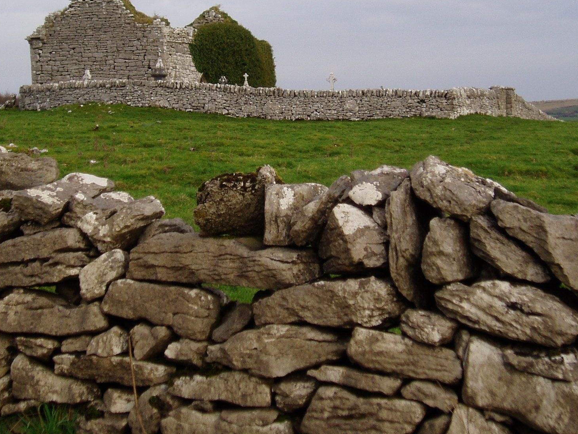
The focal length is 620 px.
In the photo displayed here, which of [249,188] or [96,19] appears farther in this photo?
[96,19]

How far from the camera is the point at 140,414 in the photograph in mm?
5238

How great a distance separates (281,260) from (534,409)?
2.09 meters

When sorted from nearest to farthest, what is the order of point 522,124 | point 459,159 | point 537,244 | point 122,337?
point 537,244, point 122,337, point 459,159, point 522,124

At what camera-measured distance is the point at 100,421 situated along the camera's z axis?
5319 mm

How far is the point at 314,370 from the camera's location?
4.84 meters

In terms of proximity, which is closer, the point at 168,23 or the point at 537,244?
the point at 537,244

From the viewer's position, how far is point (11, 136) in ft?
64.4

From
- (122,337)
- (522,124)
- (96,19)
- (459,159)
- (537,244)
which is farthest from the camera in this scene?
(96,19)

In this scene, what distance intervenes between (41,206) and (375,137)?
18293 millimetres

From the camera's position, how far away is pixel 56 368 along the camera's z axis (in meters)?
5.49

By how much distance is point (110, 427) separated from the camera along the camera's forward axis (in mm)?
5285

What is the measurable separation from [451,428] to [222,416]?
1722mm

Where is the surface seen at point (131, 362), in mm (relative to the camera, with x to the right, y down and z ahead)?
(-1323, 1216, 5264)

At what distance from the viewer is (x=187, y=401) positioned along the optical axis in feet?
17.0

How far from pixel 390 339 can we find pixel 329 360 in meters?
0.55

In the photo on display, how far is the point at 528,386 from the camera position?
13.8 ft

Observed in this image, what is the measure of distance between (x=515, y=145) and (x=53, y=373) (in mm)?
18361

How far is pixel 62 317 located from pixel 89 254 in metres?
0.60

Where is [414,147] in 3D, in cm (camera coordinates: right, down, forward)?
(415, -232, 2082)

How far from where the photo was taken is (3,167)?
246 inches

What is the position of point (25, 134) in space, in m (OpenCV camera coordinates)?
(-8.74, -2.73, 20.30)

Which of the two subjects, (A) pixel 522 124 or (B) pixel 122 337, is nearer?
(B) pixel 122 337
